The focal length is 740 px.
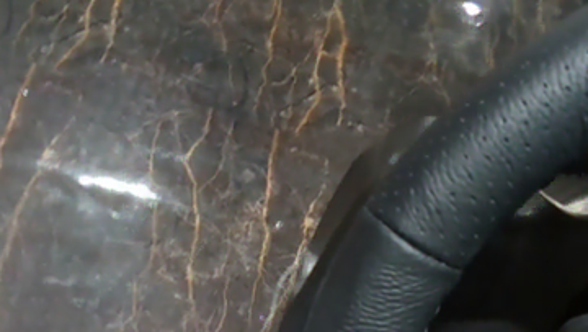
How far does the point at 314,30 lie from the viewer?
497 mm

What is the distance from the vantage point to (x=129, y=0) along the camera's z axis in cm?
47.1

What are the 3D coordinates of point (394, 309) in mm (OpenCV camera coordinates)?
(25, 35, 184)

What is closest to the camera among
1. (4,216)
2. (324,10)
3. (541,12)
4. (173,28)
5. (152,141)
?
(4,216)

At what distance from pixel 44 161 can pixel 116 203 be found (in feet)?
0.151

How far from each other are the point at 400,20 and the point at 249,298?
0.243 metres

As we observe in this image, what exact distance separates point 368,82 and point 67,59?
187mm

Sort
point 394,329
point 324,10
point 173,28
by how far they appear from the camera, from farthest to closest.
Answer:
point 324,10, point 173,28, point 394,329

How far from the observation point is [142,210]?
38.4cm

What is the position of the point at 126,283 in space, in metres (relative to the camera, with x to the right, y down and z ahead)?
(-0.083, 0.058, 0.358)

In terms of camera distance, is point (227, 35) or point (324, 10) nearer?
point (227, 35)

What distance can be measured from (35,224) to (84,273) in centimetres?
3.7

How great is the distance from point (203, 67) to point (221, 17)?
1.86 inches

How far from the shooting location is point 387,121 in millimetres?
465

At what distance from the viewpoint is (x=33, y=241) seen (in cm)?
35.8

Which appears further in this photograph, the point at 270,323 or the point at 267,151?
the point at 267,151

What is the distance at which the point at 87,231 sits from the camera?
36.8 cm

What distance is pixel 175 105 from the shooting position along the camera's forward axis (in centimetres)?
43.1

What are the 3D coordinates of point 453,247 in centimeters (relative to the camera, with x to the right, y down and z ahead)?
(4.1, 2.1, 19.5)

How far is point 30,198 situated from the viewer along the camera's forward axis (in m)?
0.371

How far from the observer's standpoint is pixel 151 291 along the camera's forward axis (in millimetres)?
358

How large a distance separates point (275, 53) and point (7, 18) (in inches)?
6.51

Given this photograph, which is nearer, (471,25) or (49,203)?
(49,203)
